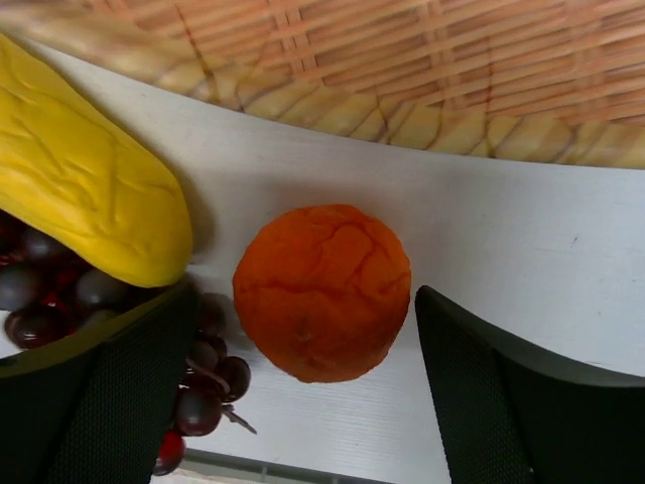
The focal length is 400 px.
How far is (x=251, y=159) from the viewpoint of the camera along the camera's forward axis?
15.6 cm

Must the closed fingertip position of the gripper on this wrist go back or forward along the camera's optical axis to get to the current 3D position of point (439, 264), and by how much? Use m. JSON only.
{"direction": "forward", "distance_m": 0.023}

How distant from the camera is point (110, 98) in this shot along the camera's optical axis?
14.9cm

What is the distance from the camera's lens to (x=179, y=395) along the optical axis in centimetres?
11.9

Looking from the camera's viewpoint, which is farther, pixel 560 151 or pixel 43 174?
pixel 43 174

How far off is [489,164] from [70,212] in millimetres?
147

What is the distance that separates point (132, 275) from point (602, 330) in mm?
205

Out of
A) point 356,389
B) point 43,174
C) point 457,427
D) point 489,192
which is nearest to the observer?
point 457,427

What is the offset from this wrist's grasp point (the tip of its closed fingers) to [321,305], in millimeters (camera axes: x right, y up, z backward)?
(6, -1, 24)

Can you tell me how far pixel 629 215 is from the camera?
14.7cm

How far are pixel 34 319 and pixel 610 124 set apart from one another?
22.1 centimetres

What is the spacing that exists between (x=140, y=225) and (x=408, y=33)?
0.108 meters

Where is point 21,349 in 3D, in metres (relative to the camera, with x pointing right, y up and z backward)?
(-0.132, -0.044, -0.171)

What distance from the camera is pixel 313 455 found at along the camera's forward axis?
28.4cm

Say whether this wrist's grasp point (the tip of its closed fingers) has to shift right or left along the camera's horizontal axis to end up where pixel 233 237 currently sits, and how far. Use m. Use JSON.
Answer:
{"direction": "left", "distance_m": 0.034}

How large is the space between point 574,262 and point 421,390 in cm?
9.3

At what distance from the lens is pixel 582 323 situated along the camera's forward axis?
0.591ft

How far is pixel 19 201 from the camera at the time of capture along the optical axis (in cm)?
12.9

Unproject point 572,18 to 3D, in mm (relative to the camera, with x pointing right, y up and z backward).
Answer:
(65, 60, -101)

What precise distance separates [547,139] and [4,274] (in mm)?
206

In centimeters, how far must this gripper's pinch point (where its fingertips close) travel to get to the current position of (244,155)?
5.9

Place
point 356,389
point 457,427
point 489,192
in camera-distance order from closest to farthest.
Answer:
point 457,427, point 489,192, point 356,389

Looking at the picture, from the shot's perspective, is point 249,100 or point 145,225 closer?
point 249,100

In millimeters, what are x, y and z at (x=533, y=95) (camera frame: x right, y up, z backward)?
(57, 41, -106)

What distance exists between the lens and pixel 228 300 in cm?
20.4

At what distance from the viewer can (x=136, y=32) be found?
97 mm

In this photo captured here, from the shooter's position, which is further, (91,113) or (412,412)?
(412,412)
